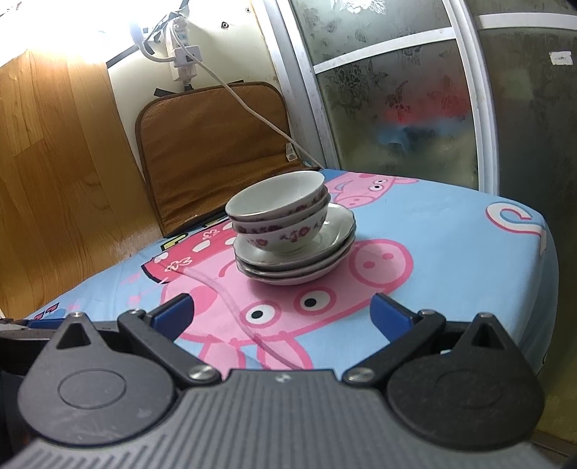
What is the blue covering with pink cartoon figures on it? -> It is a tablecloth spread over the table.
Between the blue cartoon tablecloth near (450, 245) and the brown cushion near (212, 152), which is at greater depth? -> the brown cushion
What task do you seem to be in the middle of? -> It looks like I am stacking or unstacking bowls and plates on the table.
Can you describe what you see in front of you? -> I see stacked bowls on top of stacked plates on a table with a blue and pink cartoon cloth, with a brown padded item and a wooden panel behind it, frosted glass panels to the right, and black gripper parts in the foreground.
